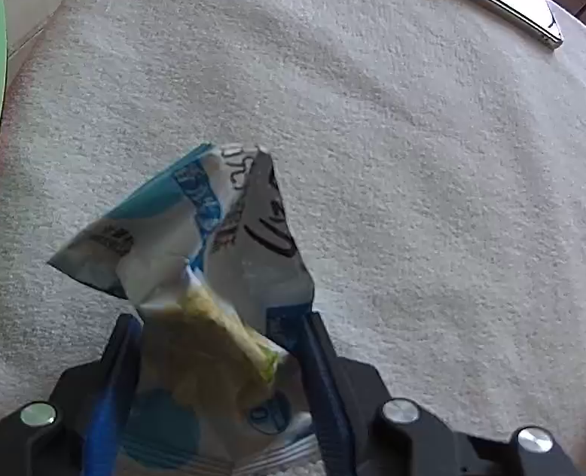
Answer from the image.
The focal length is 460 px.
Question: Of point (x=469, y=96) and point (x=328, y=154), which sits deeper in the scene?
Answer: The farther one is point (x=469, y=96).

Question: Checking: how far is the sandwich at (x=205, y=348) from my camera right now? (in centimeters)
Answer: The camera can't see the sandwich from here.

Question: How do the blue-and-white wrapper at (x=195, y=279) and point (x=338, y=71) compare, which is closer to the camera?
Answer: The blue-and-white wrapper at (x=195, y=279) is closest.

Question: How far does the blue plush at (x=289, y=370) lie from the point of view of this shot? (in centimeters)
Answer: I'd need a view that shows the blue plush, and this one doesn't.

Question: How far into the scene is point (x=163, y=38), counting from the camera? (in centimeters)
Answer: Point (x=163, y=38) sits about 16.6 centimetres away.

